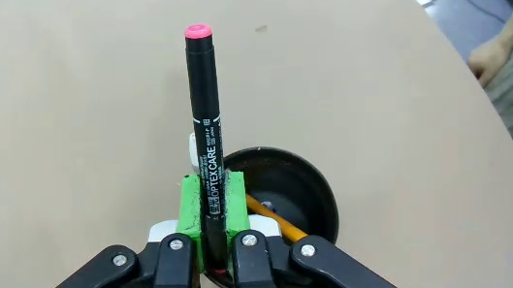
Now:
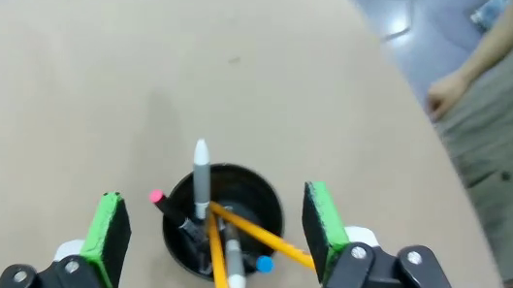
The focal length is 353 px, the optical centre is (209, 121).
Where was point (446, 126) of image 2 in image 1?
[493, 96]
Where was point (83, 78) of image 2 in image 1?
[94, 63]
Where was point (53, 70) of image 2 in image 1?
[61, 58]
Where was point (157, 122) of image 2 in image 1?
[179, 106]
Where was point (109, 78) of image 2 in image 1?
[122, 61]
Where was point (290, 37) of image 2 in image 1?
[322, 3]
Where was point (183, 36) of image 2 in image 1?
[203, 9]
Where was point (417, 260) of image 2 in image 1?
on the gripper
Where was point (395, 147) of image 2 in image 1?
[448, 120]
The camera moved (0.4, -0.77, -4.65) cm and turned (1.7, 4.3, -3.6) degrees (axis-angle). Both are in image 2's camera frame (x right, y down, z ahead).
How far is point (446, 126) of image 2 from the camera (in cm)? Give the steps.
Match in image 1: (493, 96)
Lens distortion: too large to triangulate
Depth: about 49.8 cm
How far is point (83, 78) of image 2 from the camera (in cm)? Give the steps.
Match in image 1: (94, 63)
Lens distortion: too large to triangulate
Depth: about 39.7 cm
